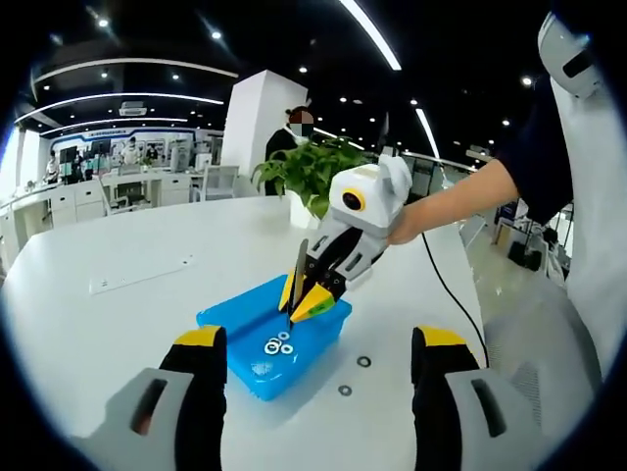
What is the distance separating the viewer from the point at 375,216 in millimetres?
203

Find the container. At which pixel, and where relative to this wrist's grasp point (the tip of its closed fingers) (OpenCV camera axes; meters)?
(279, 344), offset (-0.052, 0.081, 0.123)

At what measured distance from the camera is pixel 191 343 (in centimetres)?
7.5

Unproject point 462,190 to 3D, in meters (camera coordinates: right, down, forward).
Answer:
(0.205, -0.064, 0.235)

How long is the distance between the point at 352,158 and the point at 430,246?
0.474m

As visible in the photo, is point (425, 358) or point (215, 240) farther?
point (215, 240)

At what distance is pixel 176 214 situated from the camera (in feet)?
2.290

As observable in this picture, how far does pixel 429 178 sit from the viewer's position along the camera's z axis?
188.62 inches

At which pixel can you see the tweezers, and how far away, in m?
(299, 275), 0.208 m

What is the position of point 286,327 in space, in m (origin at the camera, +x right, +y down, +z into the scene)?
(-0.044, 0.130, 0.274)

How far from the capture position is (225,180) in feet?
7.885

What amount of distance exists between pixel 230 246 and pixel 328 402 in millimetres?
438

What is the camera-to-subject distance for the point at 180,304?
264 mm

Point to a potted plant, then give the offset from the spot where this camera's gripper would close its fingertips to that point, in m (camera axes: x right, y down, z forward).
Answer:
(309, 172), offset (-0.030, -0.257, 0.503)

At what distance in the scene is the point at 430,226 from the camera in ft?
0.860

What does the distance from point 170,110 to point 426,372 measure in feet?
21.410

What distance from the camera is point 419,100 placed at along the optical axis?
9.735ft

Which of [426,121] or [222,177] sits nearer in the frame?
[222,177]

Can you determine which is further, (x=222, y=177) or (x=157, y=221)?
(x=222, y=177)

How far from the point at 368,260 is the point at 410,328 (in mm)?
187
